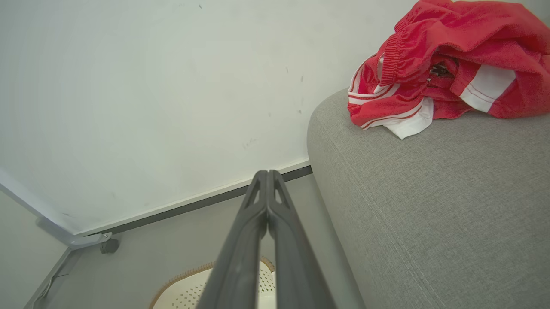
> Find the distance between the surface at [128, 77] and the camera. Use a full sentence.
In this image, the depth of the surface at [128, 77] is roughly 546 mm.
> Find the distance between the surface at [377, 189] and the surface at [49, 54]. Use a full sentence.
The surface at [377, 189] and the surface at [49, 54] sit about 816 mm from each other.
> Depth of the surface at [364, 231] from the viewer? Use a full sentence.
By my estimate, the surface at [364, 231] is 260 mm from the camera.
